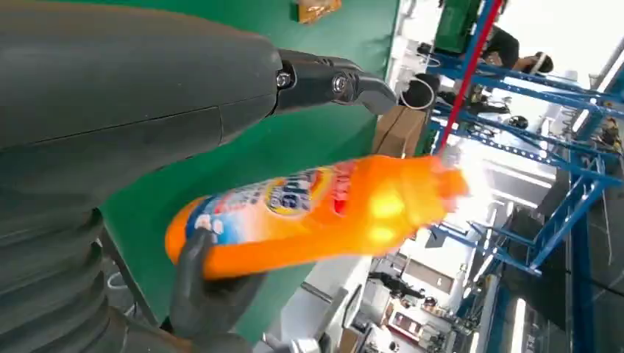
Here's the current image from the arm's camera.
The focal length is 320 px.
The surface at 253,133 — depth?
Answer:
47.7 cm
